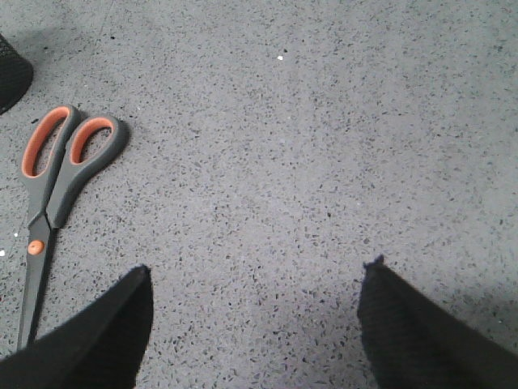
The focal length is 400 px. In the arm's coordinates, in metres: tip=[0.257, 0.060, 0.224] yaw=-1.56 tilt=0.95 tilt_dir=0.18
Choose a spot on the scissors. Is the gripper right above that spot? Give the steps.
Scissors: pixel (54, 188)
Where the gripper would land: (315, 357)
Gap right in the picture: about -0.173 m
Gap up in the picture: about 0.122 m
Picture right, in the arm's axes = (cos(yaw), sin(yaw)) = (cos(-1.56), sin(-1.56)) = (0.011, -1.000)
Picture up, in the arm's axes = (-sin(yaw), cos(yaw)) = (1.000, 0.011)
Move = gap right * picture right + gap up * picture up = -0.173 * (0.011, -1.000) + 0.122 * (1.000, 0.011) = (0.120, 0.174) m
Goal = tip + move = (0.257, 0.060) + (0.120, 0.174) = (0.377, 0.234) m
Length of the move = sqrt(0.120^2 + 0.174^2) = 0.211 m
Lined up (within 0.02 m)? 0.211 >= 0.02, so no
